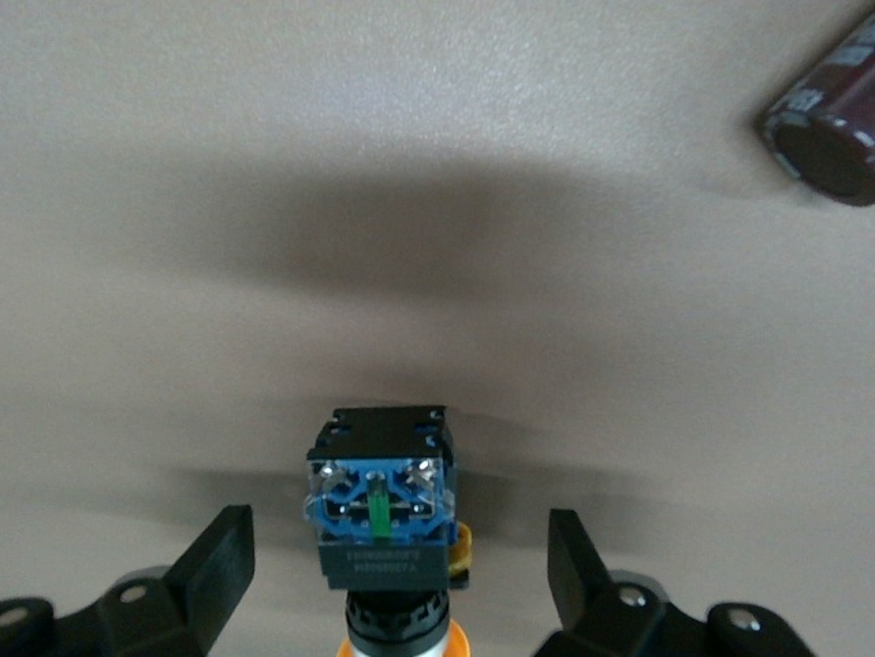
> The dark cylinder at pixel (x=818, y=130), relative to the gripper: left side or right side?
right
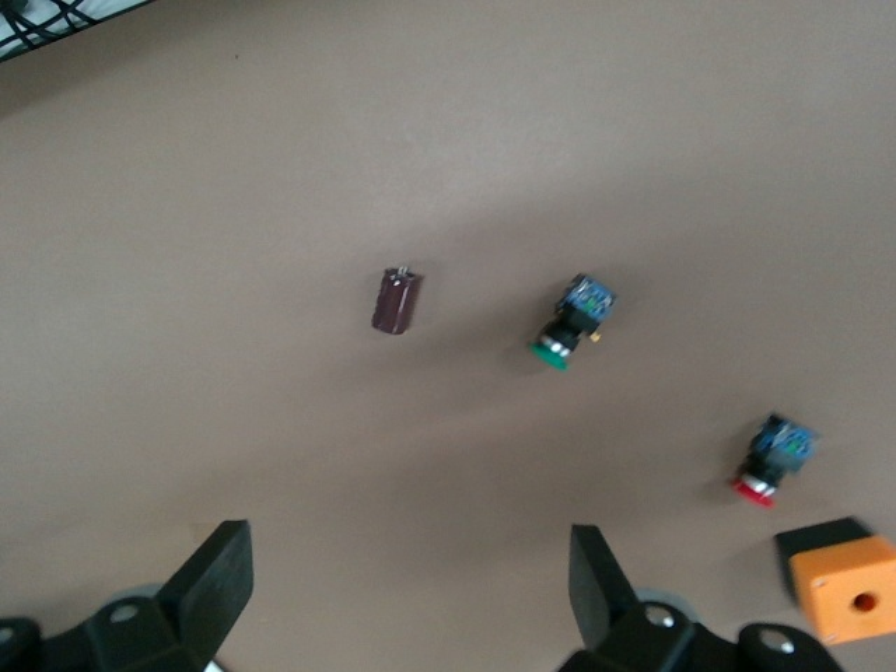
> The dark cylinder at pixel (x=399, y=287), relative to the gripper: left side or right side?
left
